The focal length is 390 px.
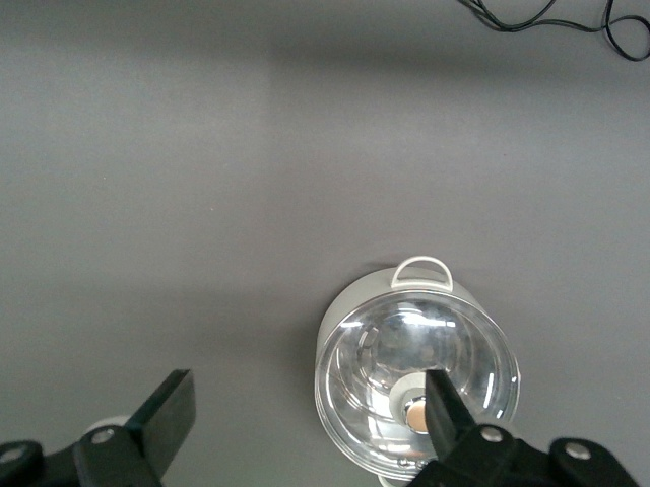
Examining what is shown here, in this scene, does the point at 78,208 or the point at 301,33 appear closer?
the point at 301,33

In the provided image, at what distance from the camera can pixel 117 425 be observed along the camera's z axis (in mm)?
112

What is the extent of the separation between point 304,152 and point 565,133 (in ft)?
1.20

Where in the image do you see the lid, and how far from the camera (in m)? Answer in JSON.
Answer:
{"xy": [416, 380], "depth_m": 0.419}

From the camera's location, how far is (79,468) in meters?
0.10

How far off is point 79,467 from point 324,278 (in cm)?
49.0

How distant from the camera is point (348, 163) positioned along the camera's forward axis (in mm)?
556

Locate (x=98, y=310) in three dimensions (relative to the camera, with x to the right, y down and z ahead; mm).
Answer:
(-353, 101, 599)

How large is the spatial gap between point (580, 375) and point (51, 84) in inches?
34.91

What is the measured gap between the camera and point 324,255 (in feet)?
1.89

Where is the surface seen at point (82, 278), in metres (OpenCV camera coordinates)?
(-0.373, 0.051, 0.592)

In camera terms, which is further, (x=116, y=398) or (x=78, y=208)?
(x=116, y=398)

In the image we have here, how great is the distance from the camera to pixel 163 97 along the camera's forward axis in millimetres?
550

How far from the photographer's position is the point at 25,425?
0.63 metres

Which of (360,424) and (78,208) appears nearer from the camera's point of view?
(360,424)

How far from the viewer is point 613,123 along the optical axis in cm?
53.8

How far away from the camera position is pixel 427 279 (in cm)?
46.3

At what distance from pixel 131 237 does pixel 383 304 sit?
1.261 feet
